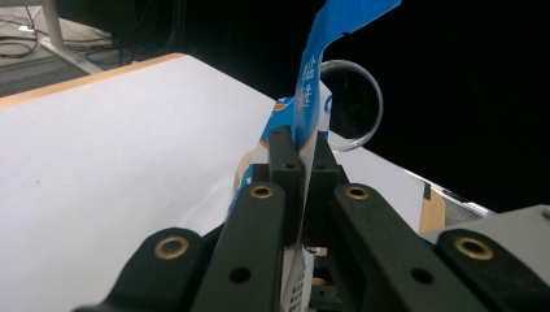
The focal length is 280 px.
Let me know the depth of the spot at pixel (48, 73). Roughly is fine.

Approximately 1461 millimetres.

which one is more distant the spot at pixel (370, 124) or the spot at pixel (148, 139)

The spot at pixel (148, 139).

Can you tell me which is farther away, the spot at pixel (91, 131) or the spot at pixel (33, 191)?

The spot at pixel (91, 131).

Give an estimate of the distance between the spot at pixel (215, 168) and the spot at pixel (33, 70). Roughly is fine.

Approximately 1656 millimetres.

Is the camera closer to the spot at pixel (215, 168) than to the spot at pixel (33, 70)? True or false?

True.

